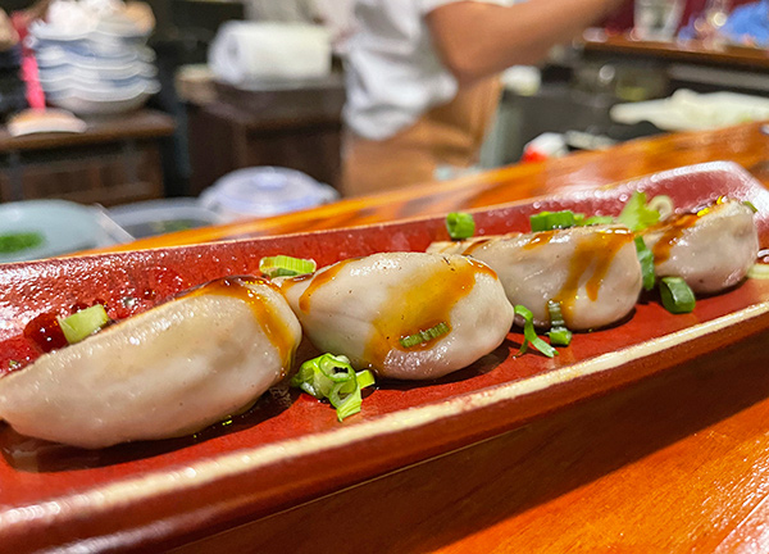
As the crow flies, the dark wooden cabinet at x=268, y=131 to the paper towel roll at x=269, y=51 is 0.18 m.
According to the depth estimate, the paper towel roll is 1.80 m from the camera.
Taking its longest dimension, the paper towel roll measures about 0.25 m.
